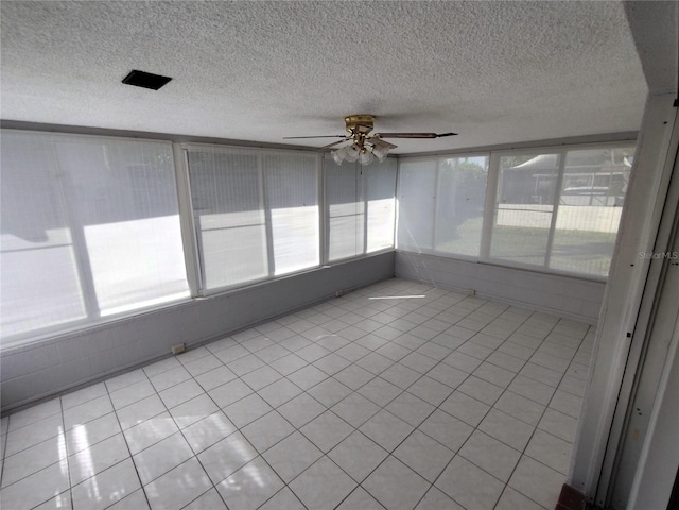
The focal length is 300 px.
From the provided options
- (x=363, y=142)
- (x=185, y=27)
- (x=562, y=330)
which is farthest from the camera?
(x=562, y=330)

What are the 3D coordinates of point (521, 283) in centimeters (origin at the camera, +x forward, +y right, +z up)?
(463, 278, -43)

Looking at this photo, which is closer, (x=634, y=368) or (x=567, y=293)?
(x=634, y=368)

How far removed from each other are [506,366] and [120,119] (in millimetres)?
4304

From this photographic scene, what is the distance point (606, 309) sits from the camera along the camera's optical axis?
1.45 m

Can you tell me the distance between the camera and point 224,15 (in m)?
1.01

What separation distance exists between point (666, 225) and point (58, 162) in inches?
161

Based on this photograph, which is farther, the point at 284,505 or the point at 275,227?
the point at 275,227

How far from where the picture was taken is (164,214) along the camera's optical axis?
329 centimetres

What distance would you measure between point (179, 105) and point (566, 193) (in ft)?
15.1

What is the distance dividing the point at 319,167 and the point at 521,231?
320 cm

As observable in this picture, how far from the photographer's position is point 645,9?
2.24ft

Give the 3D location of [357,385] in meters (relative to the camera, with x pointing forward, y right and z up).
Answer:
(2.95, 0.17, -1.26)

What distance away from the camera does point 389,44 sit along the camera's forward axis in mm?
1233

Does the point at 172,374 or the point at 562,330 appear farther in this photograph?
the point at 562,330

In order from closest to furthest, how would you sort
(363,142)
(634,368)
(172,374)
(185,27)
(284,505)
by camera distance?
1. (185,27)
2. (634,368)
3. (284,505)
4. (363,142)
5. (172,374)

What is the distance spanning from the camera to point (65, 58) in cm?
131

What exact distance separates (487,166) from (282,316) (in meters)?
3.92

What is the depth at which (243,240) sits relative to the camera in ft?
13.1

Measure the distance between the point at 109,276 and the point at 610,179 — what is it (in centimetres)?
579

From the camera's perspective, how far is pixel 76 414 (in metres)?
2.60

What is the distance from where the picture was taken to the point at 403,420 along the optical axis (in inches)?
98.9

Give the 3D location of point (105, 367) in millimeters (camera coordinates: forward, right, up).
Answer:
(3039, -2344, -1121)
